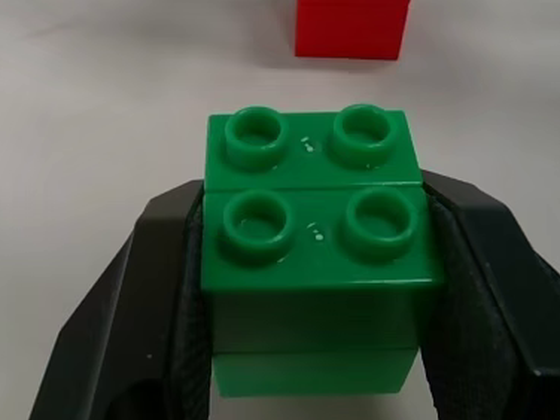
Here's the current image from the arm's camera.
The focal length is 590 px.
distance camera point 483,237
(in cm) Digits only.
7.2

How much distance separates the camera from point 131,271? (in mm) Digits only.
69

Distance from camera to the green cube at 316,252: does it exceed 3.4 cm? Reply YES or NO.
YES.

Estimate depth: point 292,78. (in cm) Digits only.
17.4

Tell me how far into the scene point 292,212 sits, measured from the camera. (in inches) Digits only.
3.1

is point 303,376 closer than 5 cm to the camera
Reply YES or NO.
NO.

